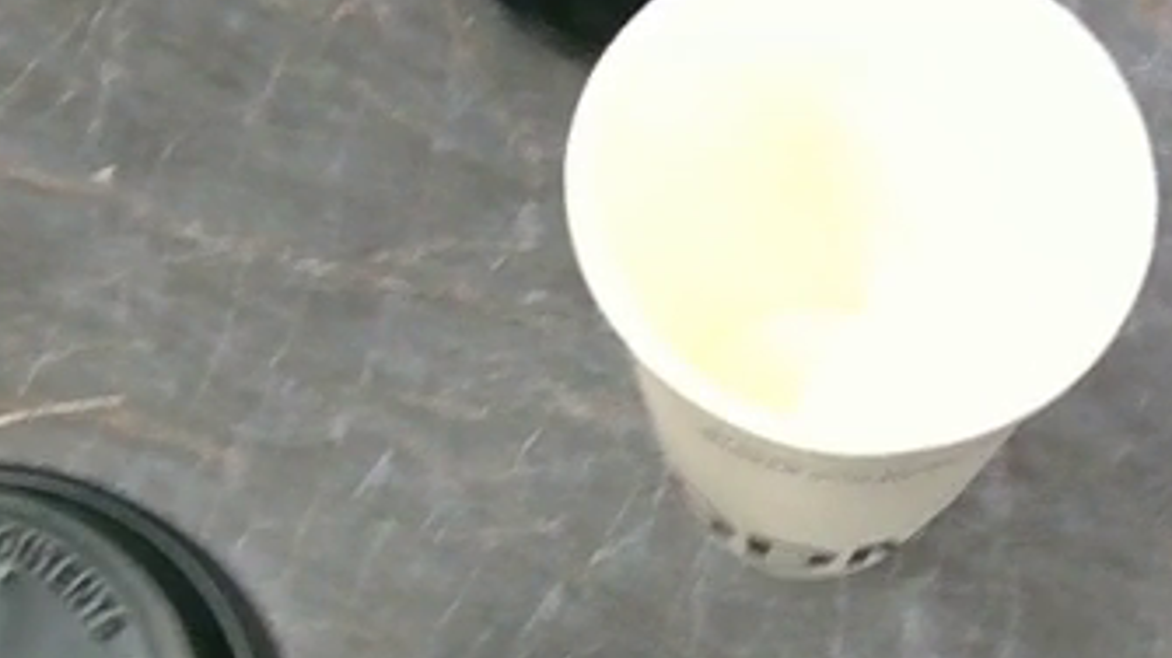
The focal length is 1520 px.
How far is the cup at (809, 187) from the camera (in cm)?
23.7
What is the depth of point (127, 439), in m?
0.33
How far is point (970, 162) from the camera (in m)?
0.23
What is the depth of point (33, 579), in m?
0.20
